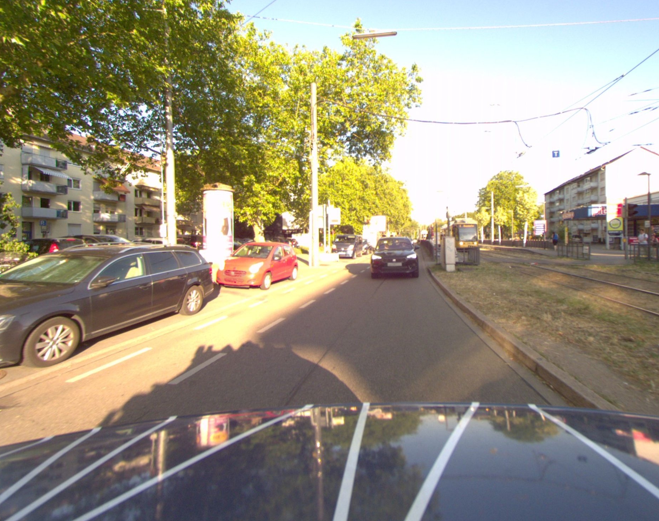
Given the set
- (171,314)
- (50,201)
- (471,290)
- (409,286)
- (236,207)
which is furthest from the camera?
(50,201)

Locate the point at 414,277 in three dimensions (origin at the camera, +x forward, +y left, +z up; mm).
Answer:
(12679, -3487, -666)

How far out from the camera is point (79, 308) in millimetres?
4980

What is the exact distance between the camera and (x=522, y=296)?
7.49 m

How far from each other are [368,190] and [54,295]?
49.3 metres

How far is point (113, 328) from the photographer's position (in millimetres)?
5452

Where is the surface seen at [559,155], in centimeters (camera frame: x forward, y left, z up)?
(1361, -1081, 487)

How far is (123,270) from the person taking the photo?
598 cm

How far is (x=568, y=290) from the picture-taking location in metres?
8.41

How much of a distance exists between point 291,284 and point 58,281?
25.8 ft

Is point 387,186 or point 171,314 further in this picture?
point 387,186

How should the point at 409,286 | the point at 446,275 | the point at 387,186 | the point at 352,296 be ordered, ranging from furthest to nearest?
the point at 387,186 → the point at 446,275 → the point at 409,286 → the point at 352,296

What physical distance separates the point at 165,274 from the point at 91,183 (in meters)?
46.7

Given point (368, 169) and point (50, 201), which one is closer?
point (50, 201)

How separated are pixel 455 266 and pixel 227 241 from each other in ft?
38.4

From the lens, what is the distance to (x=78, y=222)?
42744mm

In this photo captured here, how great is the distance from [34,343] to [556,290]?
10.9 metres

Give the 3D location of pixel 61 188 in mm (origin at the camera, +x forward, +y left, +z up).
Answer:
(40160, 29911, 8328)

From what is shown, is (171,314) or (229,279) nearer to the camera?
(171,314)

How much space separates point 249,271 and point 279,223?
5377cm

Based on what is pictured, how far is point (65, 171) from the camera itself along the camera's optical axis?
135 ft

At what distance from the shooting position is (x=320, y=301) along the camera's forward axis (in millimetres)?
9136

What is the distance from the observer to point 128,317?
5735mm
